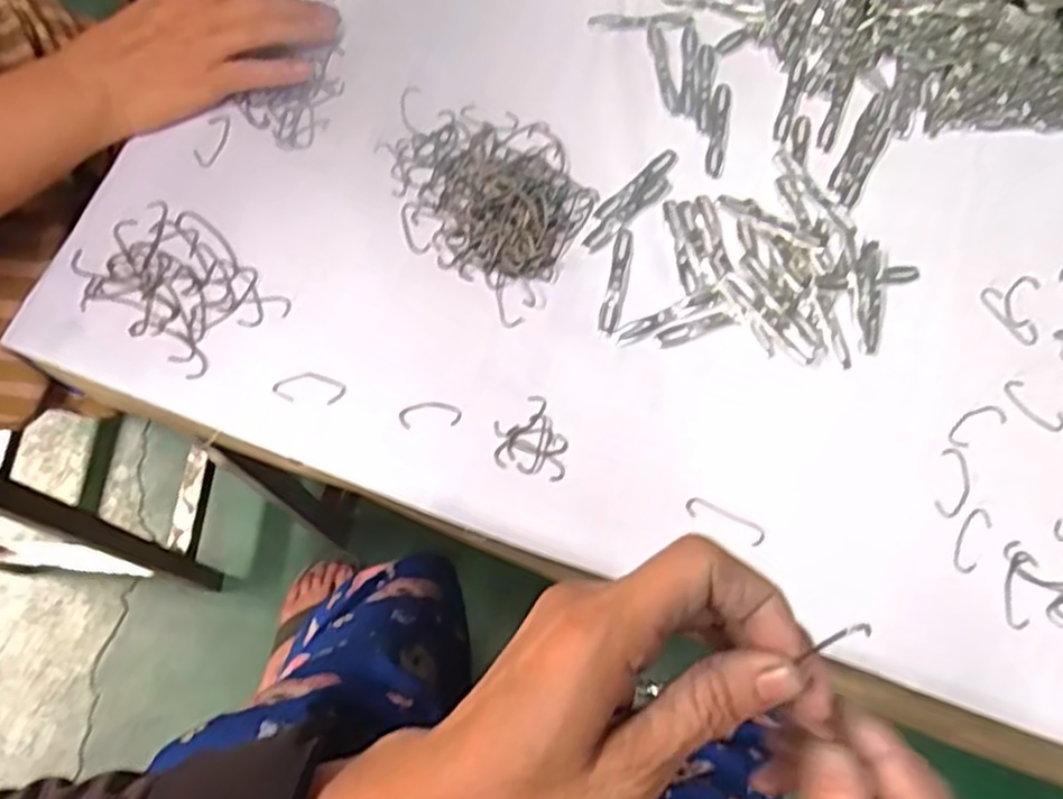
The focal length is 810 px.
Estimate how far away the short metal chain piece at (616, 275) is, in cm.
47.2
